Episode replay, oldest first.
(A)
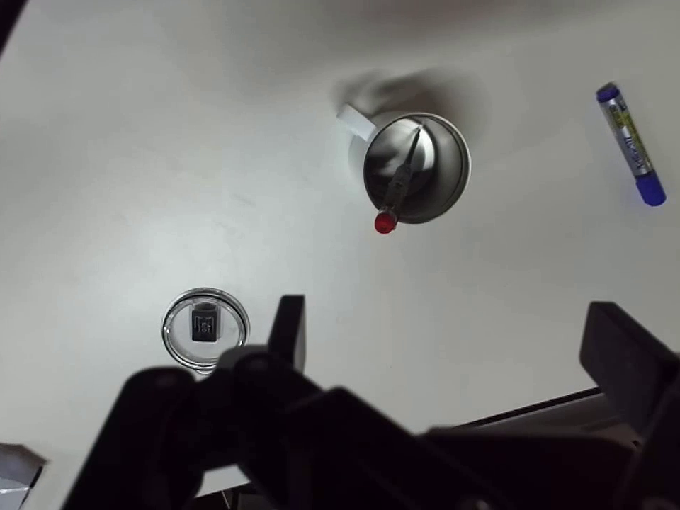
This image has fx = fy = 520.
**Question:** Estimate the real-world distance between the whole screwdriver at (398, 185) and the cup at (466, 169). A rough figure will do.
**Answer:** 2 in

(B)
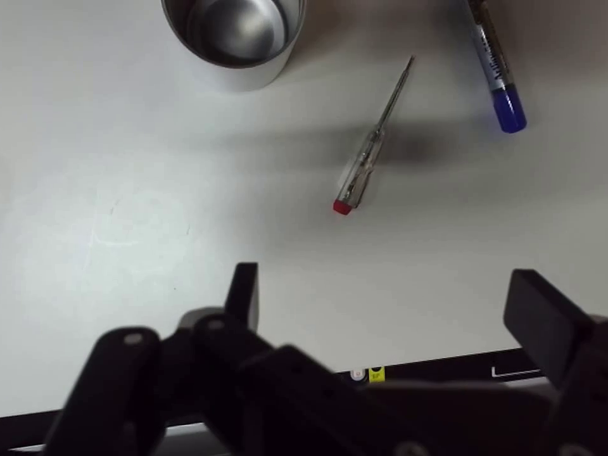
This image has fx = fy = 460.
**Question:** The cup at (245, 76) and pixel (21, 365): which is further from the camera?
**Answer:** pixel (21, 365)

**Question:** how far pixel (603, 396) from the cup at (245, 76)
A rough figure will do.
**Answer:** 12 in

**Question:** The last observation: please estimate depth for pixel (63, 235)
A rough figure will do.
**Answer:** 14 in

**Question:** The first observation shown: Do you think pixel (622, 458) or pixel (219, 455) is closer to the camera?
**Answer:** pixel (622, 458)

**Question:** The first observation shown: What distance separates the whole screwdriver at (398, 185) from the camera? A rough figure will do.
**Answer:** 16 in

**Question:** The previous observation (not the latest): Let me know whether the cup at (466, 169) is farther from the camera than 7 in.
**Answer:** yes

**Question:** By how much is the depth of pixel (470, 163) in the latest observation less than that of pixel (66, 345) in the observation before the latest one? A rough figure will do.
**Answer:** 4 in

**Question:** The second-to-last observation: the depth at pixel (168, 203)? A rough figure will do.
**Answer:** 19 in

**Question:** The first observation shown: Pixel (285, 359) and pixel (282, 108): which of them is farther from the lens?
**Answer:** pixel (282, 108)

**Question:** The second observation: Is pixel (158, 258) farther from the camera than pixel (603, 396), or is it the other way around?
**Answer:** pixel (158, 258)

